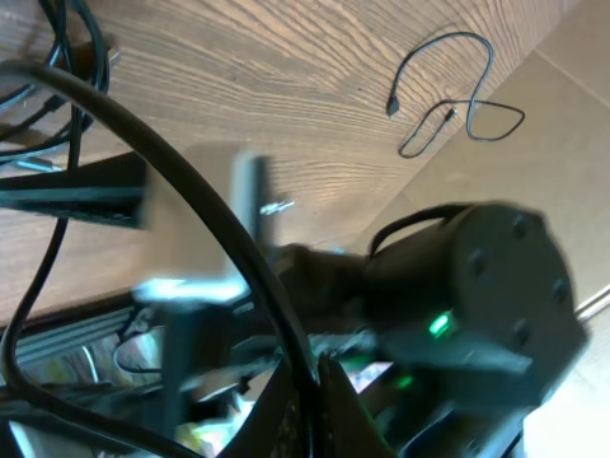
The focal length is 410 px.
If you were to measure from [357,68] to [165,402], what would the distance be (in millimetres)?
369

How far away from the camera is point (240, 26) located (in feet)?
0.92

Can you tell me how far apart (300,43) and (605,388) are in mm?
927

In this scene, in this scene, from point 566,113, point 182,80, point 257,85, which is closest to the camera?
point 182,80

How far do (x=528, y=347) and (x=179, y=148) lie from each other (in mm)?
288

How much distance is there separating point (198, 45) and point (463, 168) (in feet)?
2.42

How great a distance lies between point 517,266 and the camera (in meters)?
0.15

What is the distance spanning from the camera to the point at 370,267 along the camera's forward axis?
0.19 metres

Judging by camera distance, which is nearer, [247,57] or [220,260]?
[220,260]

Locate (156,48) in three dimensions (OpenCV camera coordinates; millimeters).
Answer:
(-90, -110, 254)

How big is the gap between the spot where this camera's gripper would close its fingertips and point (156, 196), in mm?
60

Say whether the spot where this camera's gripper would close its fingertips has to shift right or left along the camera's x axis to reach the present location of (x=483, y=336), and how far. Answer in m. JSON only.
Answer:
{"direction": "right", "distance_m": 0.058}

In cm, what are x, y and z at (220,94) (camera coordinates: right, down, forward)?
(-6.5, -10.4, 32.1)

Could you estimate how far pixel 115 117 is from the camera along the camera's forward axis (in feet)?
0.28

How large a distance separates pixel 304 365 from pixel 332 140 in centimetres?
45.2

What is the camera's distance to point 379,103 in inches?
20.35

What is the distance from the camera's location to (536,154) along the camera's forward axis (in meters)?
0.81

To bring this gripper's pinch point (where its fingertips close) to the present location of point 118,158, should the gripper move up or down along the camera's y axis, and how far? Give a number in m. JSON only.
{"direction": "up", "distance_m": 0.062}

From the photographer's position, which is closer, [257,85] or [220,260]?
[220,260]

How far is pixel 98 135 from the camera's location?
27.7 centimetres

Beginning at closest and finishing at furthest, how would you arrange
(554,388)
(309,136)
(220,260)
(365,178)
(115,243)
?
(220,260) → (554,388) → (115,243) → (309,136) → (365,178)

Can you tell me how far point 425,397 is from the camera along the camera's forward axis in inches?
7.47

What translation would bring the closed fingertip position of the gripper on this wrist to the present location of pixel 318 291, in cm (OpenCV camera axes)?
(0.5, -0.6, 9.2)

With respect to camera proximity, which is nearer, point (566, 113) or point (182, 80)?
point (182, 80)

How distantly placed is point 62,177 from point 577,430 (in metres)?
1.08

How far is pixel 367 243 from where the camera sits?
102.3 centimetres

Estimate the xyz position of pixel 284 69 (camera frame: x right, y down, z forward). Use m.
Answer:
(-0.017, -0.133, 0.346)
